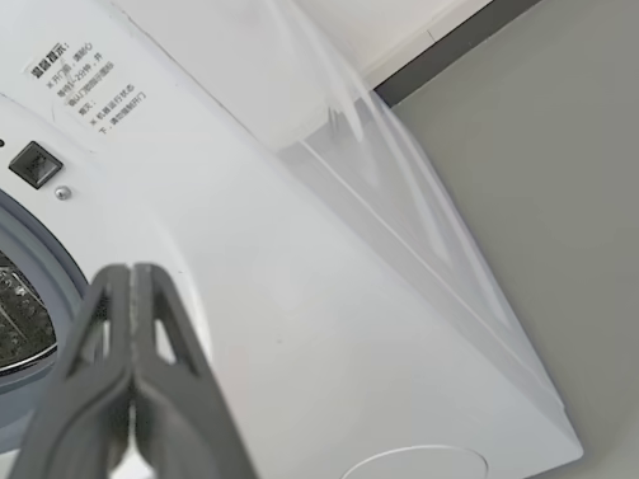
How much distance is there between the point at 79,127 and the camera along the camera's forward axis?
0.282 m

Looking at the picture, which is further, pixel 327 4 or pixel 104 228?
pixel 327 4

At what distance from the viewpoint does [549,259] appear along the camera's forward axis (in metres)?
0.710

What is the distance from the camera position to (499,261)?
743 millimetres

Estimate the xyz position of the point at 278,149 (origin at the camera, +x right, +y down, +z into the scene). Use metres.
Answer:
(-0.021, -0.047, 0.328)

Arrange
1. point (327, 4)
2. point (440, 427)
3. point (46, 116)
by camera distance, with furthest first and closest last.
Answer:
point (327, 4), point (440, 427), point (46, 116)

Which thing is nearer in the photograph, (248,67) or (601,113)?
(248,67)

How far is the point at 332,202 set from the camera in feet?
1.161

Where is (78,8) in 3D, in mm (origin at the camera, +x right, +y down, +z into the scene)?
(-99, -99, 248)

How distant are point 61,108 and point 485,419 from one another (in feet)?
1.223

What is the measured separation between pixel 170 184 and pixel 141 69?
64 mm

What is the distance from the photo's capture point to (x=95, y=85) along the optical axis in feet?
0.890

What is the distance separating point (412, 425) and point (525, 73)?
557mm

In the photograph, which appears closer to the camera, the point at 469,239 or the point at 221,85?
the point at 221,85

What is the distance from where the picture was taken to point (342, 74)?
747mm

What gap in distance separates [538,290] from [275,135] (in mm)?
433

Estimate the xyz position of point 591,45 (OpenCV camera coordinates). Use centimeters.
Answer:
(30.4, -22.7, 84.9)

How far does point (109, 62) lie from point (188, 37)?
0.057 metres

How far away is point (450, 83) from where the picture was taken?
0.971 metres

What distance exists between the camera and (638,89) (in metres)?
0.770

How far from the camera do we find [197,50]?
31.5cm

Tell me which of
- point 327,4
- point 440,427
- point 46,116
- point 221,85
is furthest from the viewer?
point 327,4

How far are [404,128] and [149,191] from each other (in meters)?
0.672
